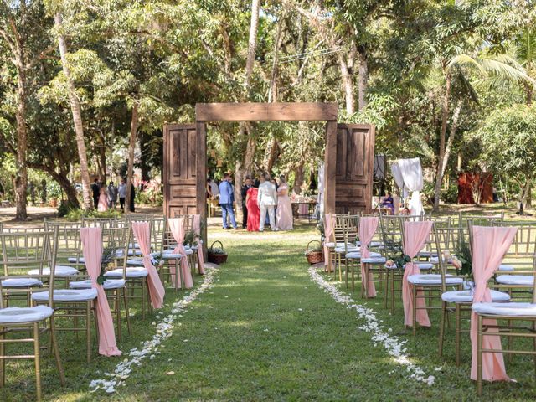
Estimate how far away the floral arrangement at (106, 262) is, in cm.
644.3
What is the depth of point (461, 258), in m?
5.707
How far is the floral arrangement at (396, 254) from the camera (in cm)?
767.2
